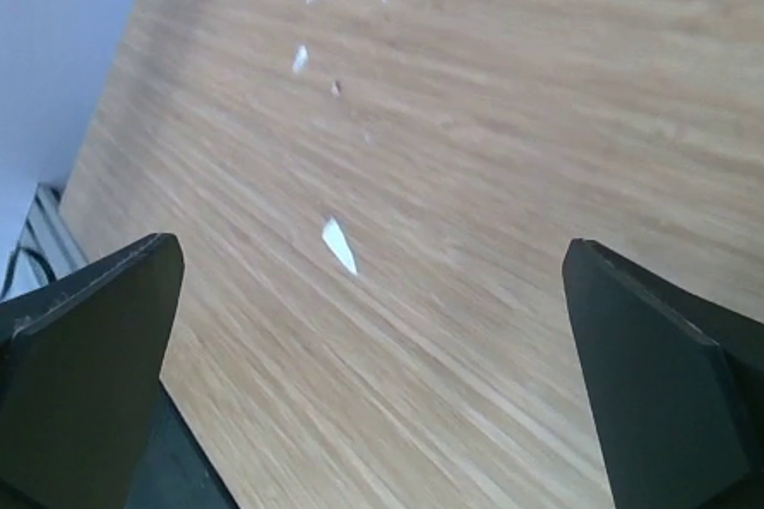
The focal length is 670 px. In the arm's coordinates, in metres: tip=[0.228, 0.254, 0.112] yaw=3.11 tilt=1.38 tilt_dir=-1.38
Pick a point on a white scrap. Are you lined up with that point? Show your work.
White scrap: at (338, 247)
Going straight down, the gripper lands at: (611, 321)
Error right in the picture ≈ -0.136 m
Error up in the picture ≈ 0.055 m
Picture right, in the arm's axes = (cos(yaw), sin(yaw)) = (cos(3.11), sin(3.11)) = (-1.000, 0.032)
Picture up, in the arm's axes = (-sin(yaw), cos(yaw)) = (-0.032, -1.000)
Move = error right × picture right + error up × picture up = -0.136 × (-1.000, 0.032) + 0.055 × (-0.032, -1.000) = (0.134, -0.059) m
New position = tip + move = (0.228, 0.254) + (0.134, -0.059) = (0.362, 0.195) m
Distance to move = √(0.134² + (-0.059)²) = 0.146 m
Lined up (within 0.02 m)? 0.146 ≥ 0.02, so no
